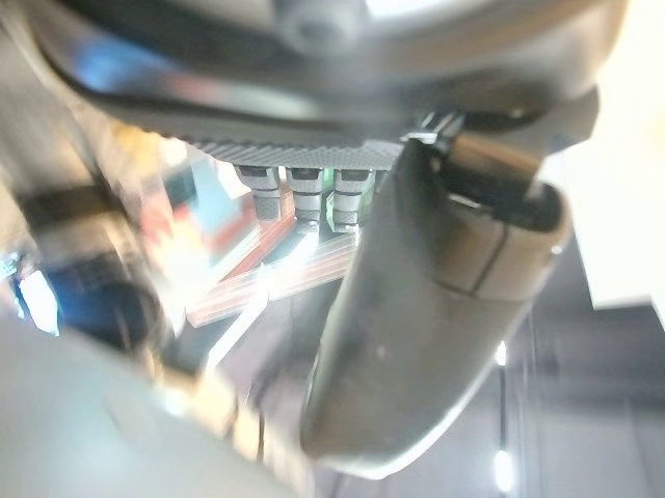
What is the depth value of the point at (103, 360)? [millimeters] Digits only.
98
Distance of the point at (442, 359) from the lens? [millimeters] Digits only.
61
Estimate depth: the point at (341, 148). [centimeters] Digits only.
7
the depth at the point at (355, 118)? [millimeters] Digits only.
53
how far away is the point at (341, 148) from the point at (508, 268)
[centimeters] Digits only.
4
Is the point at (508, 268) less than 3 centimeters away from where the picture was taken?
No
